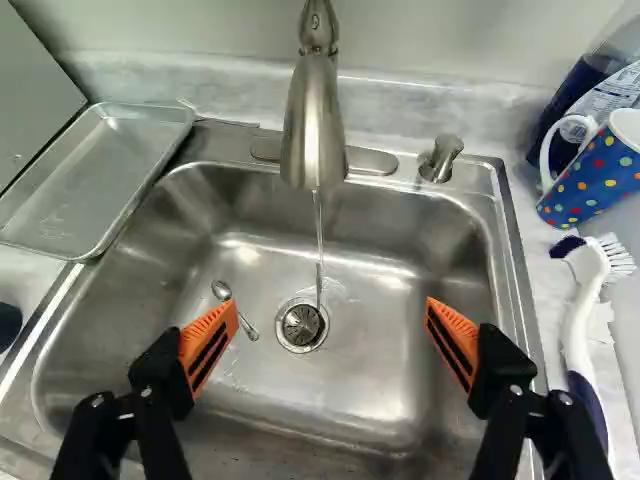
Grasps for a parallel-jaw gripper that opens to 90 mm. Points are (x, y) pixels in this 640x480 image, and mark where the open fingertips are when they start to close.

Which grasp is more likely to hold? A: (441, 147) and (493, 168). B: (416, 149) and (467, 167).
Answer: B

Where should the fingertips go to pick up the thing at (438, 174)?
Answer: [[423, 150], [461, 164]]

